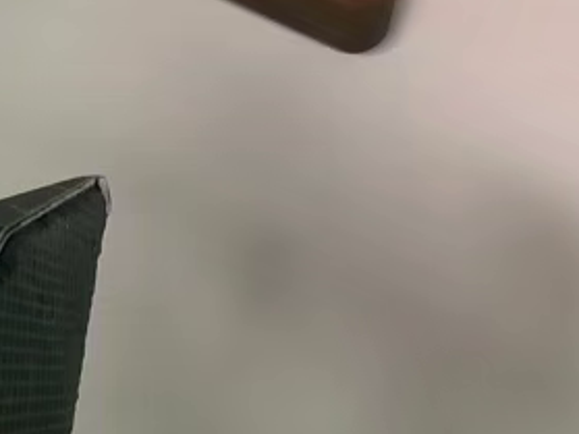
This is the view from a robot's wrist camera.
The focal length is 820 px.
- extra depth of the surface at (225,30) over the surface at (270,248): 4.2 cm
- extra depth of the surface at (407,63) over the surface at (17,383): 12.5 cm
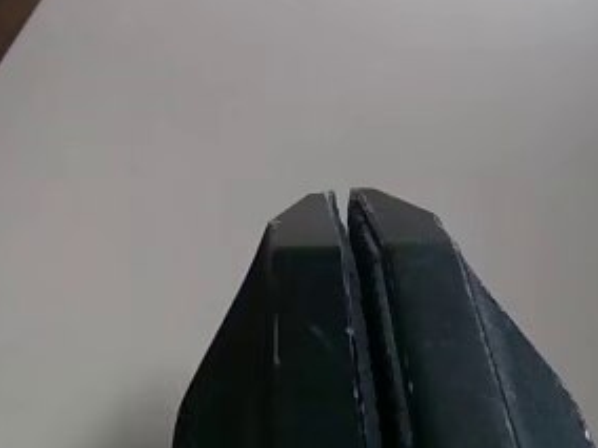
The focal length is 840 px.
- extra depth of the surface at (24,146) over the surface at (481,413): 10.9 cm
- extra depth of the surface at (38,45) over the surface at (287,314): 12.6 cm
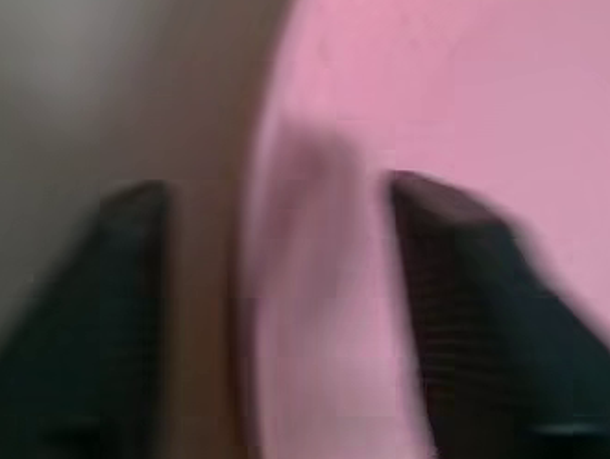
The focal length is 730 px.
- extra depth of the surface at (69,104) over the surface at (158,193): 2.0 cm
